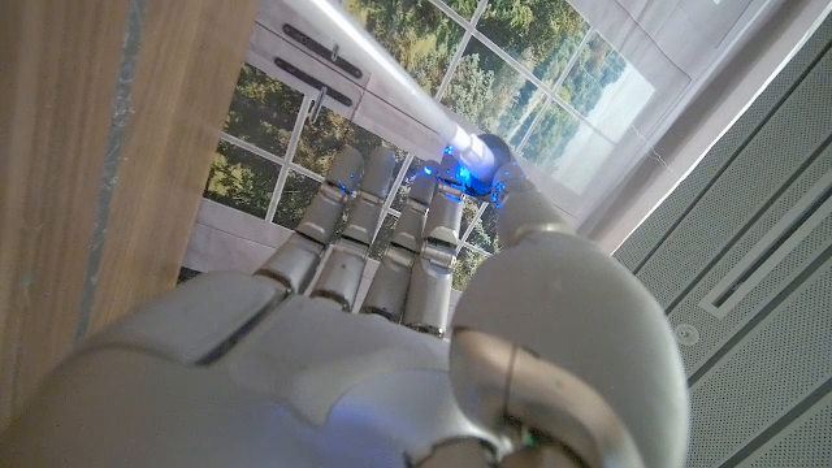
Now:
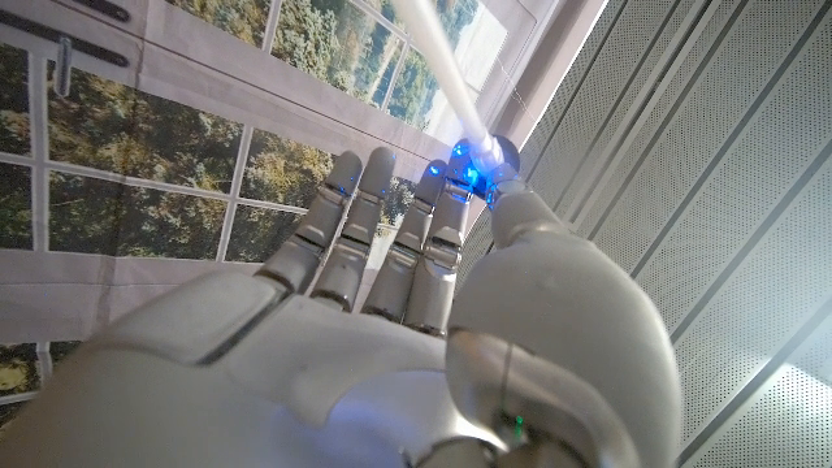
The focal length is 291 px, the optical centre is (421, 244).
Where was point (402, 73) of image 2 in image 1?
[541, 122]
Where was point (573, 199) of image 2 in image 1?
[720, 279]
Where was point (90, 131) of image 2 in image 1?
[317, 146]
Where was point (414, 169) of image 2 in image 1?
hidden
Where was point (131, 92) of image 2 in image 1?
[347, 123]
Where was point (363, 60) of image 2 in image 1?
[509, 109]
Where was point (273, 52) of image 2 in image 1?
[442, 101]
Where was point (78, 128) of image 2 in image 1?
[312, 143]
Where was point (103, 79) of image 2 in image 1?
[335, 113]
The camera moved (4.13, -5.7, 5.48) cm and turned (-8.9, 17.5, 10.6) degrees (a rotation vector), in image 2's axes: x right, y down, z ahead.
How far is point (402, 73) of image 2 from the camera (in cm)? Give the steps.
In image 1: (541, 122)
Lens distortion: small, but non-square pixels can throw off triangulation
Estimated depth: about 51.6 cm
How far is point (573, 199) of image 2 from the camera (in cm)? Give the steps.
In image 1: (720, 279)
Lens distortion: small
With the camera's turn undone = (720, 279) rotated by (8.9, -17.5, -10.6) degrees = (576, 194)
Disparity in y = 194 - 199 = -5 px, too small to triangulate
Estimated depth: about 123.3 cm
